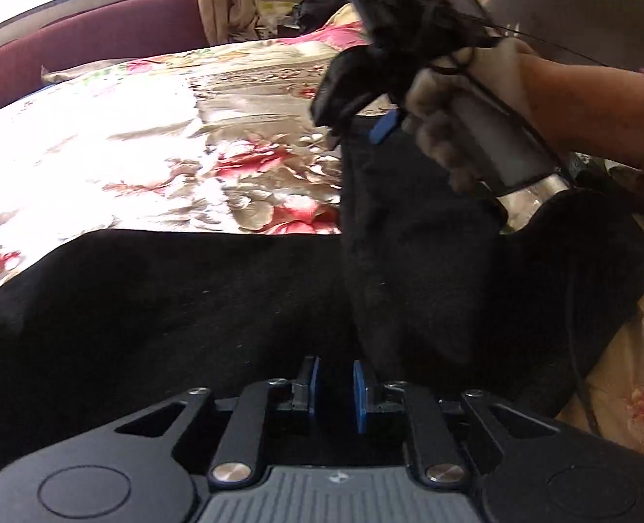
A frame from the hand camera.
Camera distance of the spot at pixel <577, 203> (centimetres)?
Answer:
27.5 centimetres
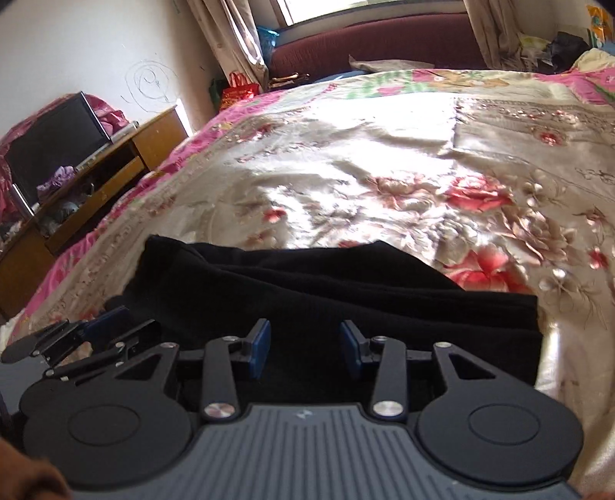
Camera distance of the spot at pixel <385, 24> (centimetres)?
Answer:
141.2 centimetres
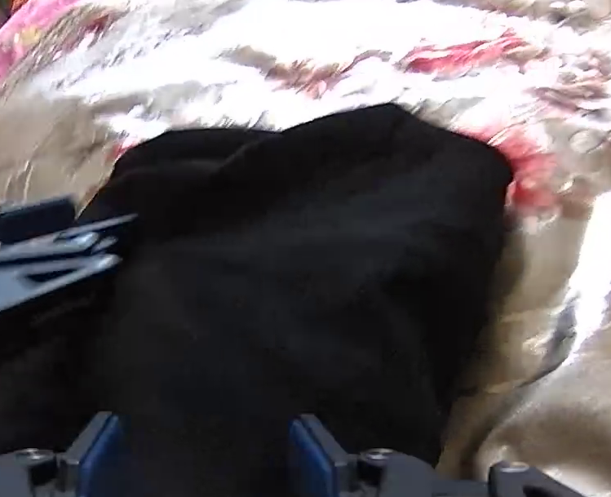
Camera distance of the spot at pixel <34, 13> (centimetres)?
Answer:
112.1 centimetres
